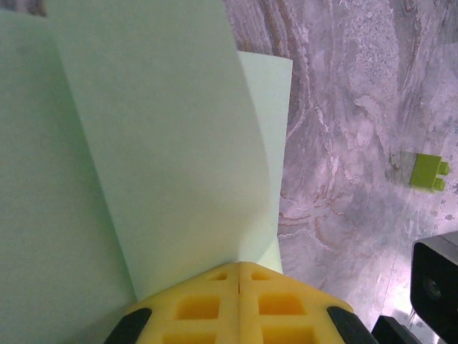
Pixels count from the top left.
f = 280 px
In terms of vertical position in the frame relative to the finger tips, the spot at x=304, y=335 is further down.
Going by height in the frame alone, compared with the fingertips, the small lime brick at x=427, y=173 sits higher.
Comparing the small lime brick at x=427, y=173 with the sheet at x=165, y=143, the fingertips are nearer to the sheet.
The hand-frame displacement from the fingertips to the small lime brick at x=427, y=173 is 180 mm to the right, 41 mm down and 169 mm forward.
